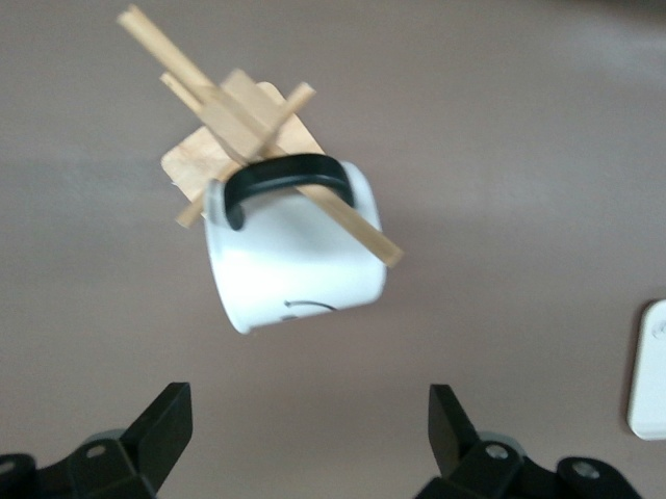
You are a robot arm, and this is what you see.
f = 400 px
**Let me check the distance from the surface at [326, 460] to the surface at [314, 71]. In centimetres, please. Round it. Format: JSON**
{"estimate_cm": 51}

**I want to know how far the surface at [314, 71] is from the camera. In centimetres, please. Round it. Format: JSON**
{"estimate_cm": 49}

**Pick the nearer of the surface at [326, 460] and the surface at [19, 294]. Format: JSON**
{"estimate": "surface at [19, 294]"}

